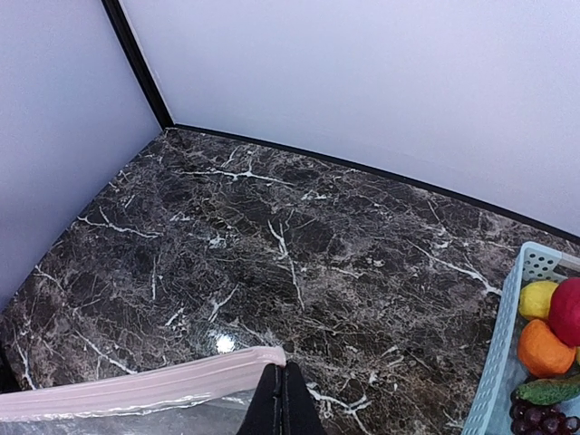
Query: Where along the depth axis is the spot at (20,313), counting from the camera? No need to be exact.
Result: Maybe 49 centimeters.
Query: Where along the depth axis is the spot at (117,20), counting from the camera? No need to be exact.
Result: Maybe 58 centimeters.
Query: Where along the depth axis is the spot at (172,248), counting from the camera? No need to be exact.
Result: Maybe 52 centimeters.
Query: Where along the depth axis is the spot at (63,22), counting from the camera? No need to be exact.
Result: Maybe 49 centimeters.
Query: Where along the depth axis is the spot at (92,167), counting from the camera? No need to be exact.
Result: Maybe 69 centimeters.
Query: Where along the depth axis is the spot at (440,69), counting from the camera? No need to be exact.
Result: Maybe 36 centimeters.
